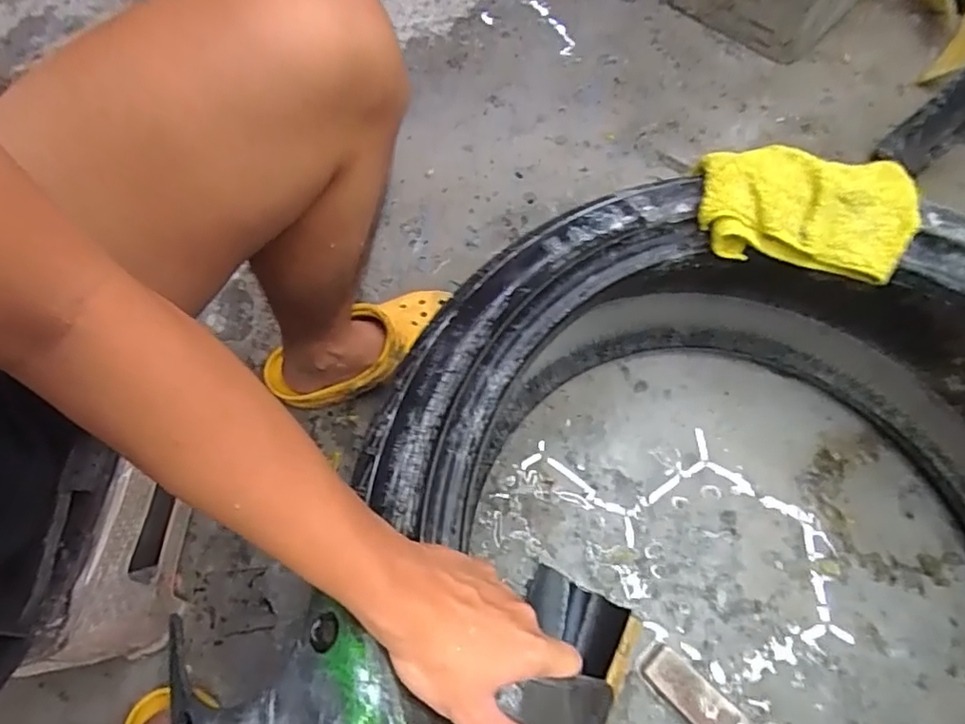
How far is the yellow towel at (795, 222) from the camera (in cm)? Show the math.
Opposite edges: (701, 194), (920, 226)
Real size ≈ 18.5 cm
Size in pixels = √((920 − 701)² + (226 − 194)²) = 221 px
Focal length ≈ 580 px
Distance from the camera = focal length × real size ÷ size in pixels = 580 × 18.5 ÷ 221 = 48.6 cm
